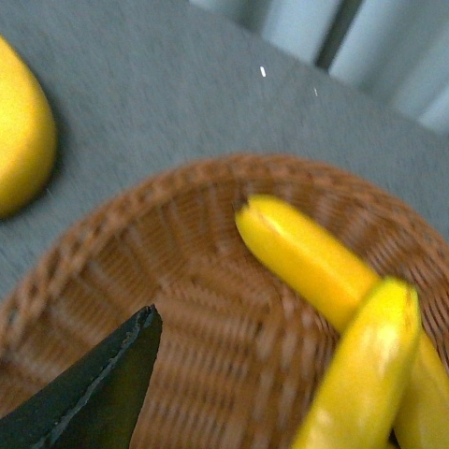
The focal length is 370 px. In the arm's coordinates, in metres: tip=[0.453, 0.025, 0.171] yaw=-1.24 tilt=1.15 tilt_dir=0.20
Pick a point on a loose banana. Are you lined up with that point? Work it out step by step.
Loose banana: pixel (6, 151)
Spot straight below the gripper: (215, 400)
Error right in the image ≈ -0.142 m
Error up in the image ≈ 0.122 m
Image right, in the arm's axes = (cos(yaw), sin(yaw)) = (cos(-1.24), sin(-1.24)) = (0.325, -0.946)
Image up, in the arm's axes = (-sin(yaw), cos(yaw)) = (0.946, 0.325)
Move = error right × image right + error up × image up = -0.142 × (0.325, -0.946) + 0.122 × (0.946, 0.325) = (0.069, 0.174) m
New position = tip + move = (0.453, 0.025) + (0.069, 0.174) = (0.522, 0.199) m
Distance to move = √(0.069² + 0.174²) = 0.187 m
Lined up (within 0.02 m)? 0.187 ≥ 0.02, so no
